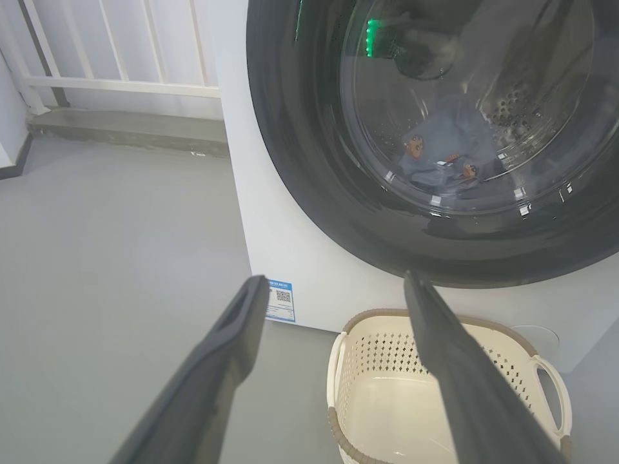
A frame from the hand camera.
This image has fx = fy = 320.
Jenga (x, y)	Not in the image
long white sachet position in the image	Not in frame
camera-to-surface at (109, 420) distance	20.3 in
washing machine door pixel	(294, 162)
